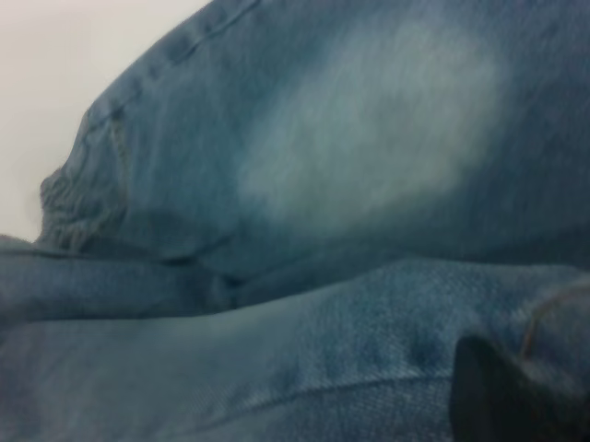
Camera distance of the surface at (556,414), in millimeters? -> 111 mm
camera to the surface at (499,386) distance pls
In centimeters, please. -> 10.0 cm
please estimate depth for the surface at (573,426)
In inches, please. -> 4.2 in
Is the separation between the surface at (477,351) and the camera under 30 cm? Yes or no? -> yes
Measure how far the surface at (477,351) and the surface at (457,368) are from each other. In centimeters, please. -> 0.6 cm
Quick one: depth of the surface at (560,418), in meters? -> 0.110 m
